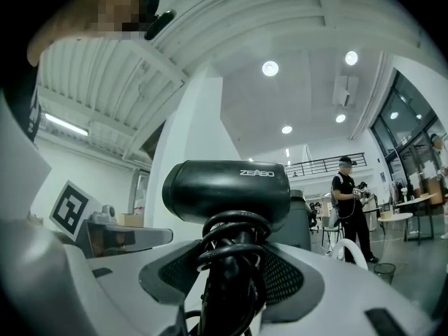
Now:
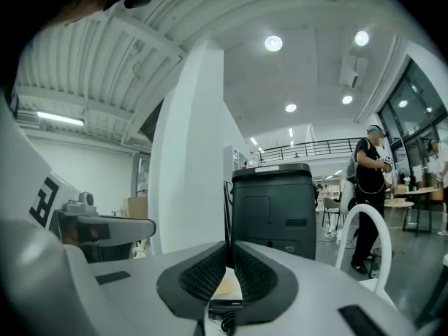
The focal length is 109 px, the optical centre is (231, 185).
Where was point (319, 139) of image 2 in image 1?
[315, 159]
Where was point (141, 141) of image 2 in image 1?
[142, 158]
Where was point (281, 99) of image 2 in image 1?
[277, 122]
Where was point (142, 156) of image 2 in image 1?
[142, 173]
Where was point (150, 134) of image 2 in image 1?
[151, 152]
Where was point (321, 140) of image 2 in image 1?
[317, 159]
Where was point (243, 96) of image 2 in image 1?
[242, 118]
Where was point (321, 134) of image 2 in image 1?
[317, 152]
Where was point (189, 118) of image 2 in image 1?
[186, 148]
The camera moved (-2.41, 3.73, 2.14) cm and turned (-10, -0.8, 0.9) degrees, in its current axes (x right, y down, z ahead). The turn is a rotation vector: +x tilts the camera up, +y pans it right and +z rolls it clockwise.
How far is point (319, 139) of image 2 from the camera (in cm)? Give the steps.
Match in image 1: (315, 159)
Lens distortion: too large to triangulate
Depth ≈ 459.7 cm
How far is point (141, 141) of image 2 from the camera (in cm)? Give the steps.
Match in image 1: (142, 158)
Lens distortion: too large to triangulate
Depth ≈ 218.5 cm
